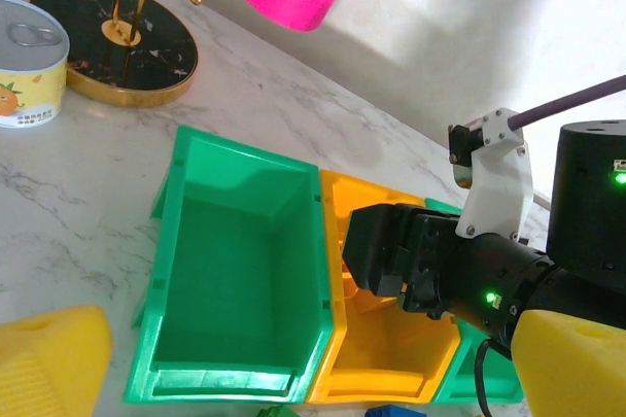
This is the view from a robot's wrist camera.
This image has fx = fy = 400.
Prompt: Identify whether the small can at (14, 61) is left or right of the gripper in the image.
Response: Left.

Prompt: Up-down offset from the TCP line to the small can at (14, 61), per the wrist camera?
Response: Up by 0.9 inches.

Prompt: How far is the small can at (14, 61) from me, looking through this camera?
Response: Roughly 10.9 inches.

